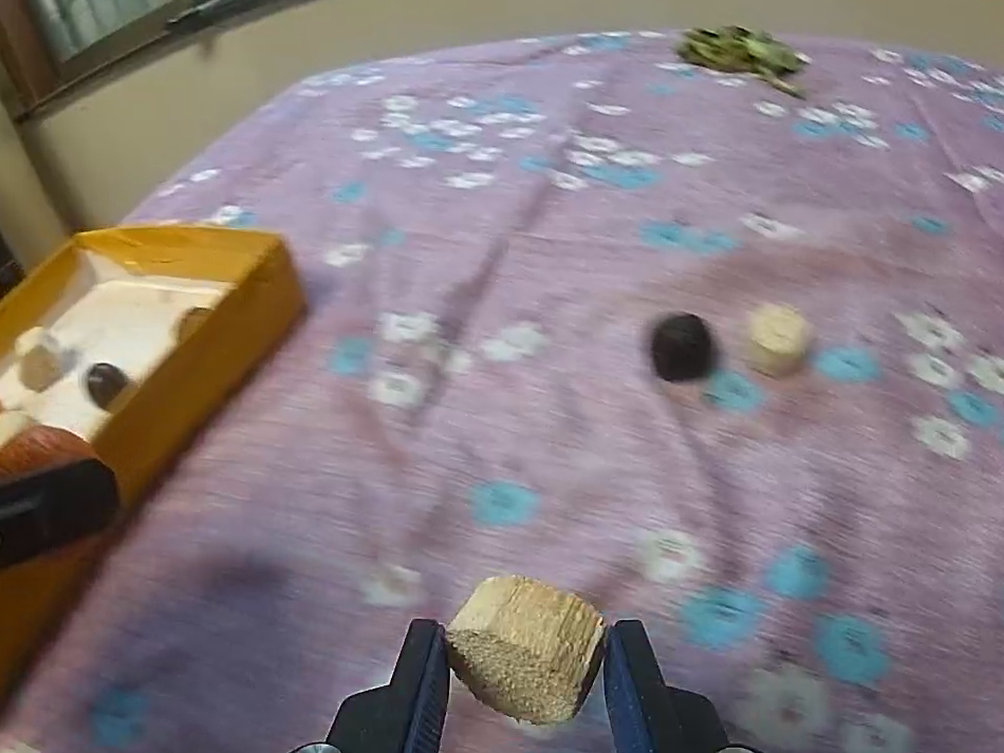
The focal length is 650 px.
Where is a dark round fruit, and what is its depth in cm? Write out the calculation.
Position in the image: (684, 349)
Edges: (678, 313), (687, 381)
Apparent size = √((687 − 678)² + (381 − 313)²) = 69 px
Physical size ≈ 2.3 cm
Distance = focal length × physical size ÷ apparent size = 650 × 2.3 ÷ 69 = 21.7 cm
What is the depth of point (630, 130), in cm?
37.7
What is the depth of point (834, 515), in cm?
17.9
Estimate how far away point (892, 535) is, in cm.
17.0
